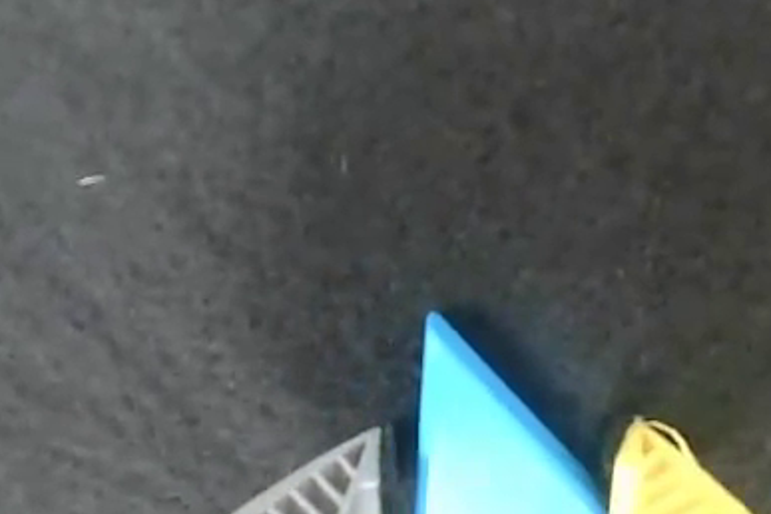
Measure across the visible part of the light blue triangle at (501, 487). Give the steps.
Physical span ≈ 2.2 cm
Edges: (416, 482), (599, 493)
Apparent span = sqrt((599 - 416)^2 + (493 - 482)^2) = 183 px
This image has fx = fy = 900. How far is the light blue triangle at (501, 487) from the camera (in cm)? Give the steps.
Distance = focal length * physical span / apparent span = 900 * 2.2 / 183 = 10.8 cm
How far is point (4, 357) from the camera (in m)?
0.114
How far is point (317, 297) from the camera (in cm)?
10.9
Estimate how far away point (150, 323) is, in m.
0.111
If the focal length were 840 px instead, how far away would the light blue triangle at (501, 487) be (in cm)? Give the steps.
Distance = focal length * physical span / apparent span = 840 * 2.2 / 183 = 10.1 cm
